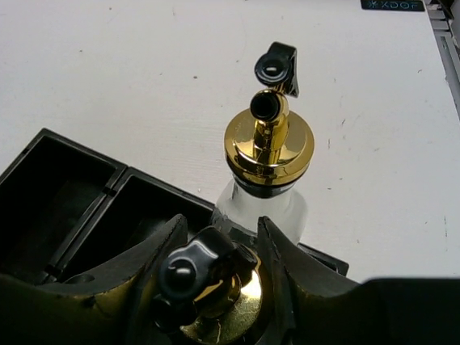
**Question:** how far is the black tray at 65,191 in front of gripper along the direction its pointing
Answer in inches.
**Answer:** 6.8 inches

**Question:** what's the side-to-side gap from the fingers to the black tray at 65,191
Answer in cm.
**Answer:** left: 21.6 centimeters

